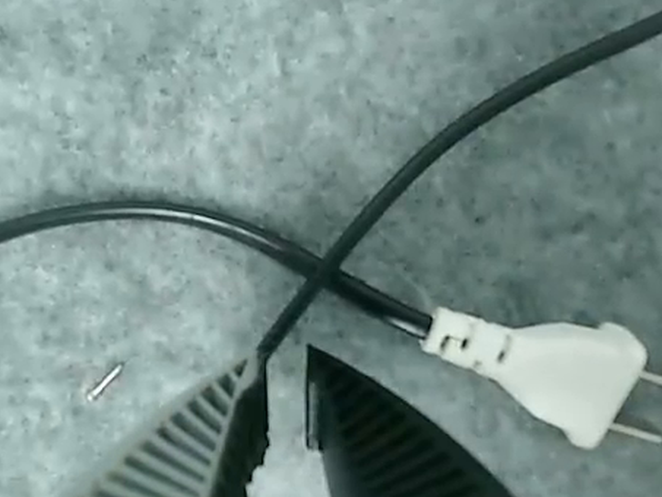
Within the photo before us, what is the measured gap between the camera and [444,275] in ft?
0.385

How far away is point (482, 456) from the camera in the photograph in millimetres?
127

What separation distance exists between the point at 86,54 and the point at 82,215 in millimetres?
26

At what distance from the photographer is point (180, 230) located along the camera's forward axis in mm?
113

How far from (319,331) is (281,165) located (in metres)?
0.030

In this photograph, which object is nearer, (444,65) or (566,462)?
(444,65)

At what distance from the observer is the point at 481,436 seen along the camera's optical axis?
0.415 ft

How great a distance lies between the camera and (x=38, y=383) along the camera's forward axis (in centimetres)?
12.2

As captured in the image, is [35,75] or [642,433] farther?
[642,433]

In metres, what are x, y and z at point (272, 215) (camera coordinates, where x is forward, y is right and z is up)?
(0.113, -0.010, 0.006)

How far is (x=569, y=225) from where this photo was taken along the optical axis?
11.6 centimetres

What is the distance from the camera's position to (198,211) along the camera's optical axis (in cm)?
11.1

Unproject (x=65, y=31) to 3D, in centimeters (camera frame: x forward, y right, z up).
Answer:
(10.5, -4.2, 3.4)

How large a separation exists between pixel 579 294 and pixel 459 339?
0.025 m

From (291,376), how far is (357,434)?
0.029 metres

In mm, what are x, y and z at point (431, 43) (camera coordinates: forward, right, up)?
(109, 16, 33)

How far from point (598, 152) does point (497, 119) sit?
1.9cm

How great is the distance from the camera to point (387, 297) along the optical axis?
0.379 ft

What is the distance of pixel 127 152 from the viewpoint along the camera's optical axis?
0.110 m

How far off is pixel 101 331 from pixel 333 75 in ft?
0.198
